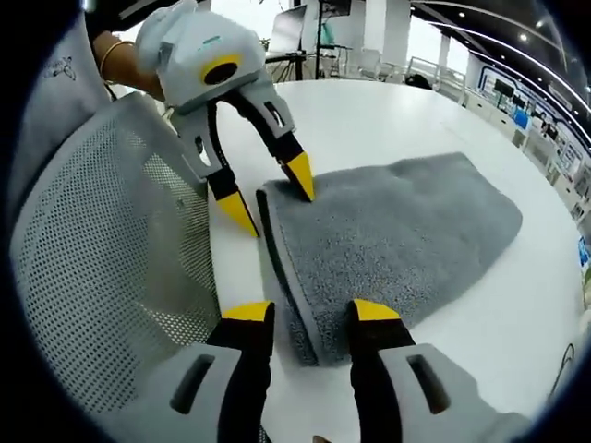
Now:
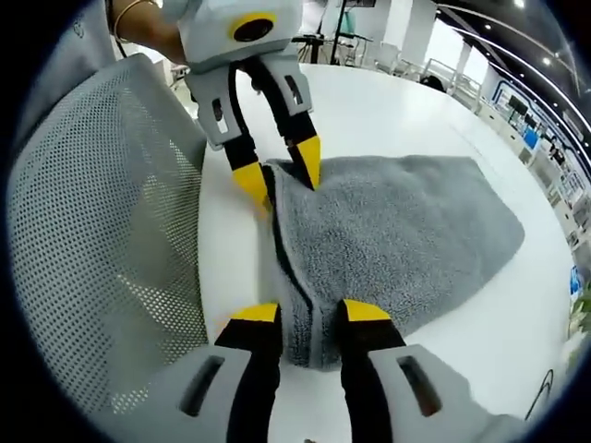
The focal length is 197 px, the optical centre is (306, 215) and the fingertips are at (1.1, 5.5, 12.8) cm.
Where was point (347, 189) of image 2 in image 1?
[343, 200]
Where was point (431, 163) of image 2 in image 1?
[423, 165]
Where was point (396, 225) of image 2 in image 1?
[392, 228]
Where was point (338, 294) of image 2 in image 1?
[343, 293]
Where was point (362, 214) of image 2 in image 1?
[358, 221]
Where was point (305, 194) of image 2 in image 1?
[301, 209]
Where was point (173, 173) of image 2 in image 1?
[180, 204]
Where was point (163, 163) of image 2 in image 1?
[170, 196]
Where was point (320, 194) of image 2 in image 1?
[317, 207]
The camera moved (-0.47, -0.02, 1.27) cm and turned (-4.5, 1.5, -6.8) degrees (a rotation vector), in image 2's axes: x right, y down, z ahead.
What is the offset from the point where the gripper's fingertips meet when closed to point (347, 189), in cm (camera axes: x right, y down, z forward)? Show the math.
In image 1: (343, 200)
Lens distortion: small
Without the rotation = (343, 200) rotated by (4.5, -1.5, 6.8) degrees = (340, 189)
Shift in x = 340 - 347 = -7 px, too small to triangulate
Estimated depth ≈ 16.5 cm
Right of the camera ≈ 3.6 cm
Down from the camera ≈ -2.2 cm
From the fingertips = (right, down, depth) - fingertips = (3.6, -2.2, 16.5) - (1.1, 5.5, 12.8) = (2.5, -7.7, 3.7) cm
If I closed now, would that point be between the fingertips? no
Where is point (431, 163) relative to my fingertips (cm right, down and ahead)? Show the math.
In image 1: (423, 165)
Lens distortion: too large to triangulate
Estimated depth ≈ 20.8 cm
Right of the camera ≈ 16.1 cm
Down from the camera ≈ -6.7 cm
From the fingertips = (right, down, depth) - fingertips = (16.1, -6.7, 20.8) - (1.1, 5.5, 12.8) = (15.0, -12.2, 8.0) cm
If I closed now, would that point be between the fingertips? no
